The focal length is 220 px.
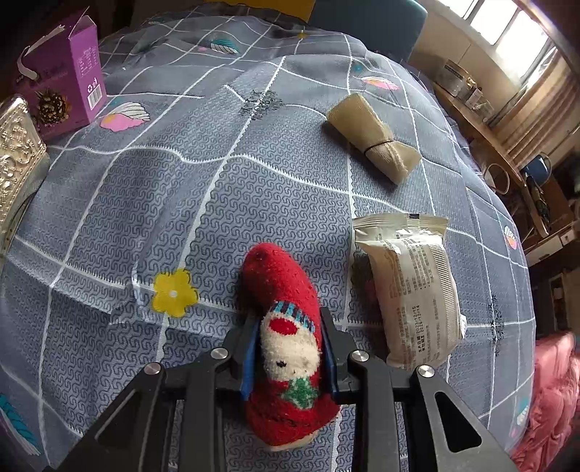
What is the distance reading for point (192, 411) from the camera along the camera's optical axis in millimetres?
48

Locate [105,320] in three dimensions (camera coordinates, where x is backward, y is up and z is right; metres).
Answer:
(-0.095, -0.039, -0.108)

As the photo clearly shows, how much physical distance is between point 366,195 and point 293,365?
15.5 cm

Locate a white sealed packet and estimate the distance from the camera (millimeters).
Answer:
(413,287), 120 millimeters

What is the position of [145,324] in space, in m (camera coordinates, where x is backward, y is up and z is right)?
(-0.103, -0.040, -0.081)

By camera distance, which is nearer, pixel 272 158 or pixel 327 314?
pixel 327 314

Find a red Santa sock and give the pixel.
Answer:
[286,327]

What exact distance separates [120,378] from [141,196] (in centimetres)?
12.1

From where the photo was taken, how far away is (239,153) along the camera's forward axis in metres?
0.167

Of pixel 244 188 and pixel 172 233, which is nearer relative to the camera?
pixel 172 233

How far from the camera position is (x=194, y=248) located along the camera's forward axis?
12.8cm

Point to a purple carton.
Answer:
[62,87]

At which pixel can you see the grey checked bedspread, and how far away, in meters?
(181,181), 0.144 meters

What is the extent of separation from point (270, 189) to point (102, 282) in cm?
13.4

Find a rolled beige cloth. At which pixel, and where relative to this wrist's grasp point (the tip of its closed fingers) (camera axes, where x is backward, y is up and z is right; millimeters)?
[373, 141], offset (-63, 149, 86)

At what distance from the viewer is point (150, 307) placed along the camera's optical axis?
107 millimetres

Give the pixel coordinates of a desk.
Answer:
(481, 126)

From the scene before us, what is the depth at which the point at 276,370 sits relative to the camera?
0.078m

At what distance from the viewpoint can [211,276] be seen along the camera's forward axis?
0.411ft

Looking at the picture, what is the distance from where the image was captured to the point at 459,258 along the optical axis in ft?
0.617

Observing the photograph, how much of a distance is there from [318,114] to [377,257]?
0.588ft

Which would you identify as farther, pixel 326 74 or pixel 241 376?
pixel 326 74

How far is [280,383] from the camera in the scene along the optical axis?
0.074 m
